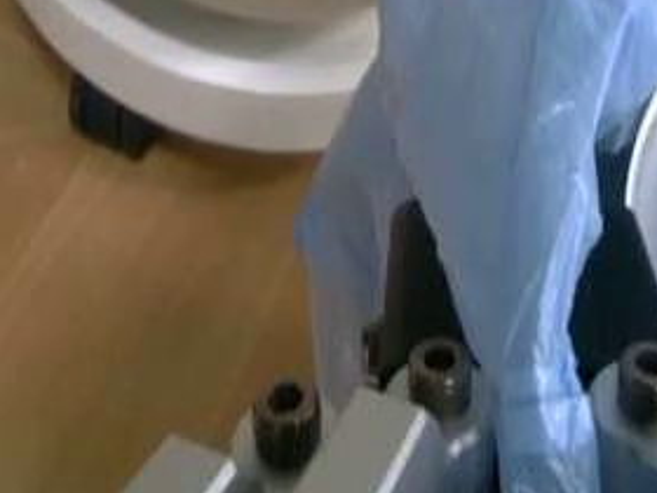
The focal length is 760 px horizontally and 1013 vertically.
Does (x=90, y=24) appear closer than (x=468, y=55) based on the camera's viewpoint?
No

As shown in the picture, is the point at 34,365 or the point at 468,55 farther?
the point at 34,365

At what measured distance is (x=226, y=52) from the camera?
42.9cm

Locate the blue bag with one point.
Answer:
(538,320)

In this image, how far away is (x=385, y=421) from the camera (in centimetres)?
8.4

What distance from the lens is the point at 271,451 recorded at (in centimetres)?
9.5

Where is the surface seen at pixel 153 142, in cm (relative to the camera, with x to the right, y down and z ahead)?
(-11.4, -5.3, 52.5)

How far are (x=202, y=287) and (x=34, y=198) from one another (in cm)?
11.5

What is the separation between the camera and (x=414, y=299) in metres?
0.113

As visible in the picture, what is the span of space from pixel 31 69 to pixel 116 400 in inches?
7.34

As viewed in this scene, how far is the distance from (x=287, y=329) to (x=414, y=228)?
375 mm

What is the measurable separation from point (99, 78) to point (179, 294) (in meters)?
0.109

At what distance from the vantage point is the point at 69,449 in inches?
18.09

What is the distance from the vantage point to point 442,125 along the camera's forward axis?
4.16 inches

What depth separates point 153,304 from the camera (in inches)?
19.35

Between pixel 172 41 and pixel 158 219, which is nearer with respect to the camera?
pixel 172 41

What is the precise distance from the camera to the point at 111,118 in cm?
50.1

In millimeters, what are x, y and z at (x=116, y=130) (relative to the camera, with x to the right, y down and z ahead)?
(-133, -57, 508)
